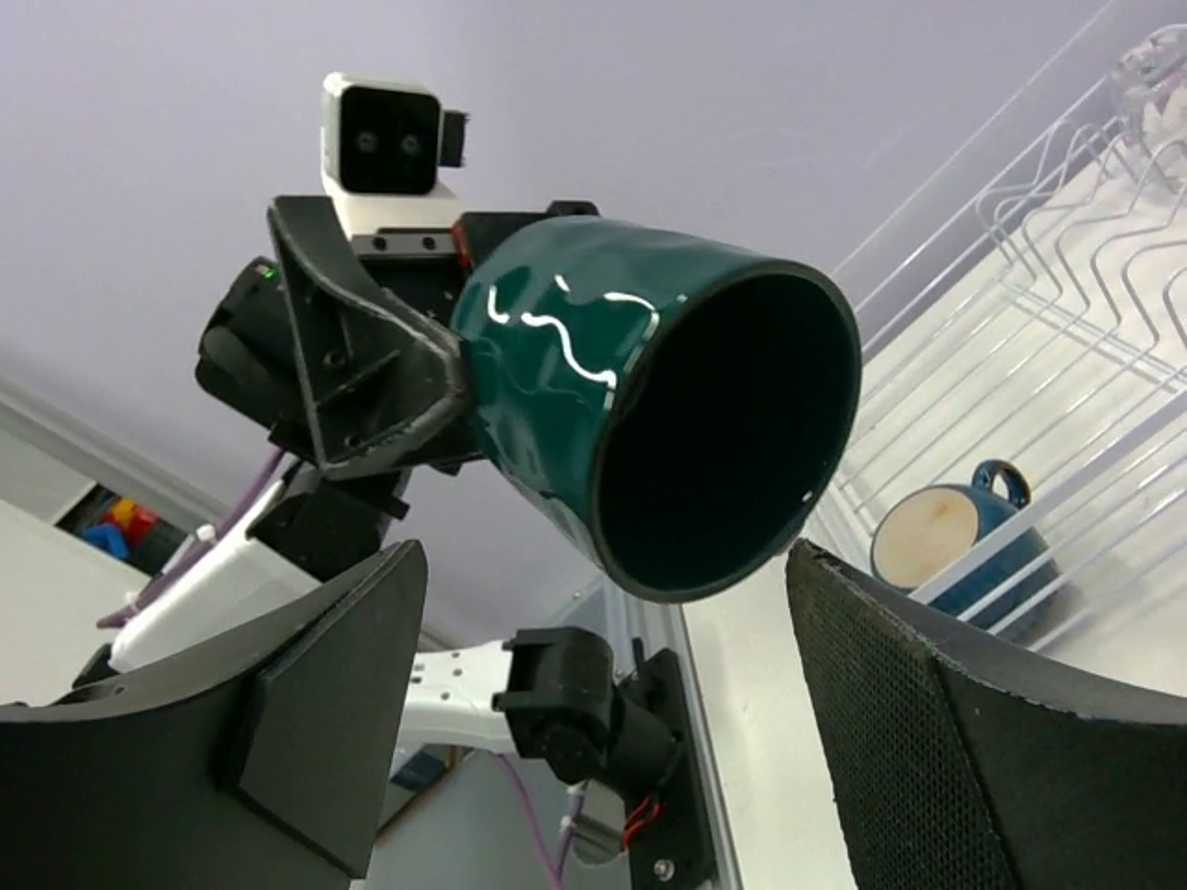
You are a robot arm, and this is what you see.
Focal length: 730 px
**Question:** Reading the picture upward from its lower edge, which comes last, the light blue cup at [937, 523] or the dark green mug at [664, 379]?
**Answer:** the dark green mug

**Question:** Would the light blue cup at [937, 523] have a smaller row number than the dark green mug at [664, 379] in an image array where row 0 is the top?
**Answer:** no

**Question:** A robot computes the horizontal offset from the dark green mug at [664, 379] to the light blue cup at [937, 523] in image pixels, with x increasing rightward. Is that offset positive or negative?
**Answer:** positive

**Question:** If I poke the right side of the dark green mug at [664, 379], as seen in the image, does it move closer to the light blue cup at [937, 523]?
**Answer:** no

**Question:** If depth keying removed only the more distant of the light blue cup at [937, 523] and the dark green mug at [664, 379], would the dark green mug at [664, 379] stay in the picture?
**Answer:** yes

